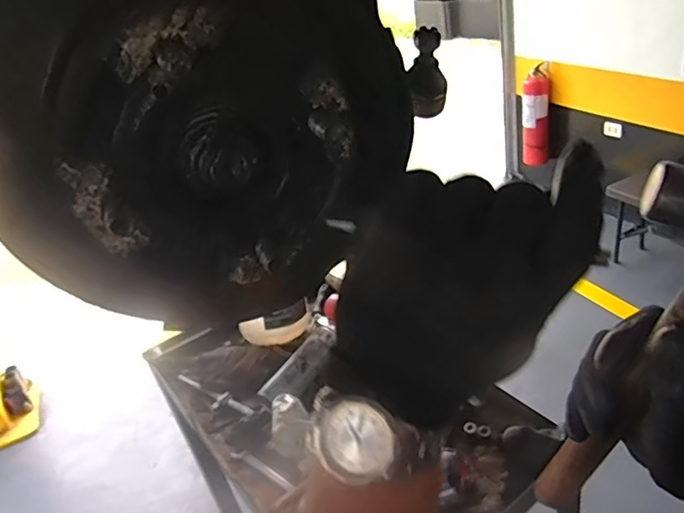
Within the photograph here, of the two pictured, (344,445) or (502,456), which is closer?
(344,445)

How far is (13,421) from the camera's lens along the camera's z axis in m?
2.50

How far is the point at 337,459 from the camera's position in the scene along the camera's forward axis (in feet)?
0.81

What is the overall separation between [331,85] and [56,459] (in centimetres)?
250.0

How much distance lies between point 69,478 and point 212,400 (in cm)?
141.9

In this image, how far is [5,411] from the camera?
247.6 centimetres

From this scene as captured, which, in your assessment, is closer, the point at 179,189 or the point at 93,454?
the point at 179,189

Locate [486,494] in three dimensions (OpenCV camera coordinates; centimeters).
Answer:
(22.3, 36.7, 81.6)

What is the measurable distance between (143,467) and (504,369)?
1.64 metres

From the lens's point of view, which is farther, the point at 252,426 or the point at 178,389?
the point at 178,389

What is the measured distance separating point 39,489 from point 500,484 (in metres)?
1.99

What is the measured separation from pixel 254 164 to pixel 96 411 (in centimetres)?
253.4

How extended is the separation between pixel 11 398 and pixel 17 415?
0.260ft

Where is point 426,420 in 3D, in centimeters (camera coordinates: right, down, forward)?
(15.2, 29.2, 95.9)

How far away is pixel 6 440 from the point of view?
245.5cm

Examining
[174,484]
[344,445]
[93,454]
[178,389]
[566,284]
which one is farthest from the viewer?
[93,454]

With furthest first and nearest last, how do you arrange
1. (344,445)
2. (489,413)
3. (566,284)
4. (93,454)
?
1. (93,454)
2. (489,413)
3. (566,284)
4. (344,445)

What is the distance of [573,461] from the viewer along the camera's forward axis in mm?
404

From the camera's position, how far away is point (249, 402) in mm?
1116

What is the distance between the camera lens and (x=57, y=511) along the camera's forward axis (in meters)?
2.06

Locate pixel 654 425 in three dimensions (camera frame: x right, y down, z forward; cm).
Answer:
(19.8, 10.7, 32.2)

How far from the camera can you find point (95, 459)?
2244mm

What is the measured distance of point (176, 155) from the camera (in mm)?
274
